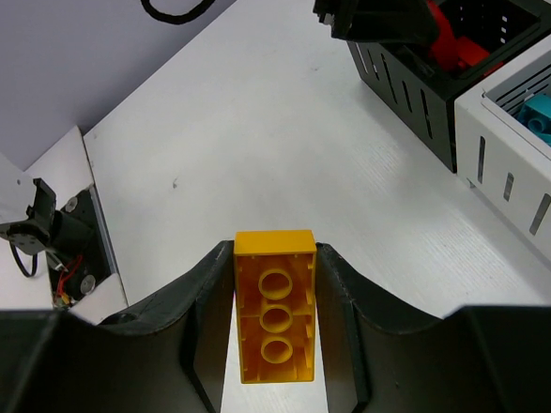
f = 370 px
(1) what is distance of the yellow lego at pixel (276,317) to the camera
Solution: 15.2 cm
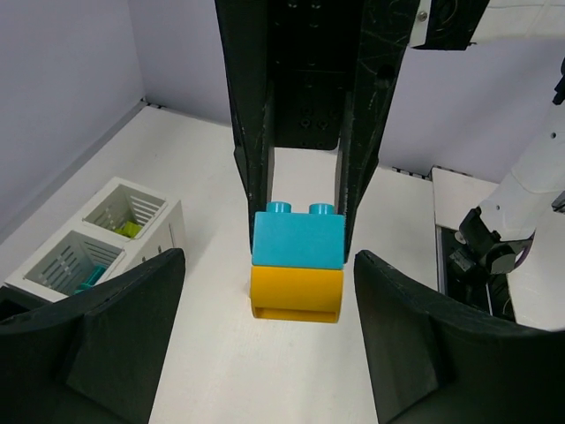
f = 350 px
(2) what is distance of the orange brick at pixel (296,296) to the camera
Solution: 11.6 cm
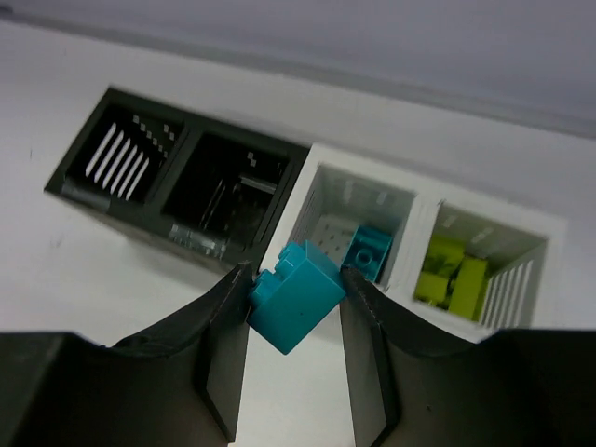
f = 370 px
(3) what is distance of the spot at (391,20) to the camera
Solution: 38.0 cm
